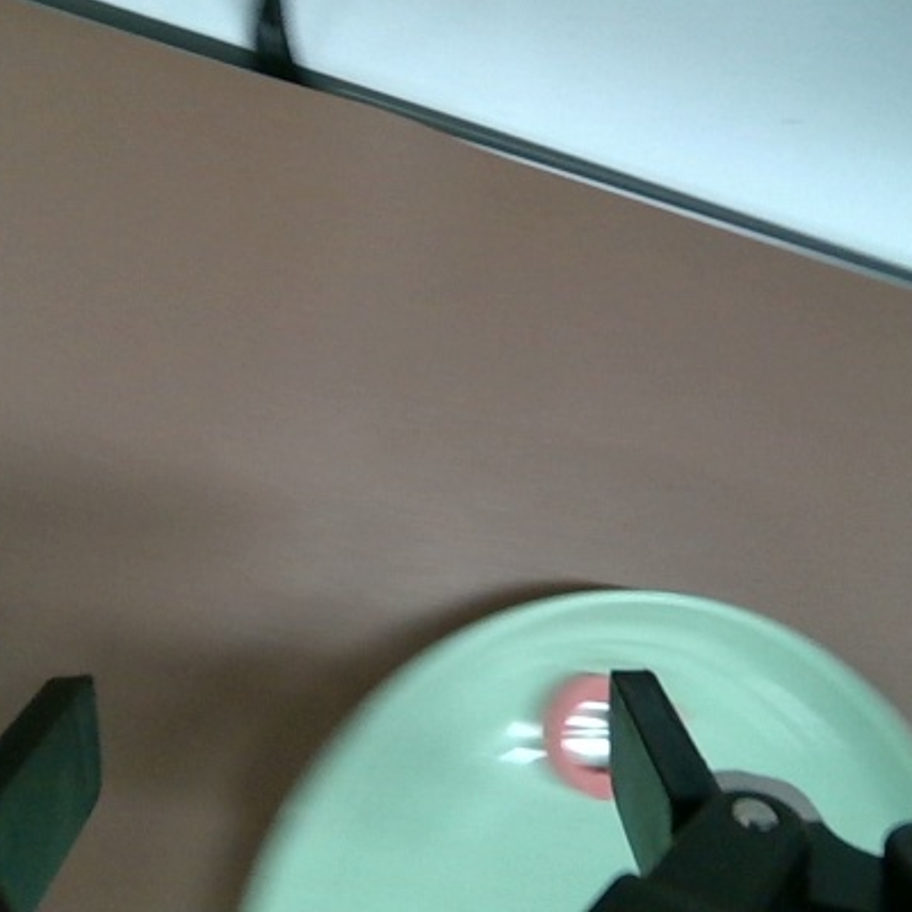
What translation of the gripper, in its own frame, lands the fingertips on the pale mint green plate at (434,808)? [cm]
Answer: right: 1.7 cm, down: 6.1 cm, forward: 5.6 cm
